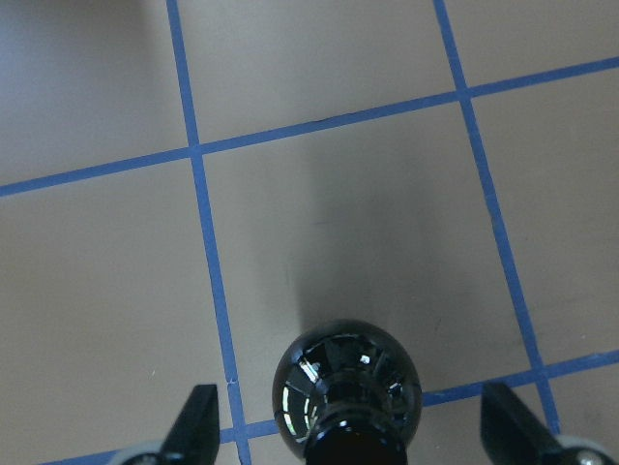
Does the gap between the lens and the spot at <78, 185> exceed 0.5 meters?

No

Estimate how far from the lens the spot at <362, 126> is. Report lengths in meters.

0.389 meters

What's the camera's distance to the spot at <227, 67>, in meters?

0.402 meters

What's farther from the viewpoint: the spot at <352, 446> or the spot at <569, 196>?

The spot at <569, 196>

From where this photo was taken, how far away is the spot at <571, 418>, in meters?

0.348 meters

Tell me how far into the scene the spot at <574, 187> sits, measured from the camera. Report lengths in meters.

0.374 meters

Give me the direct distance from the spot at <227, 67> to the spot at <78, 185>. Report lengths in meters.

0.168 meters

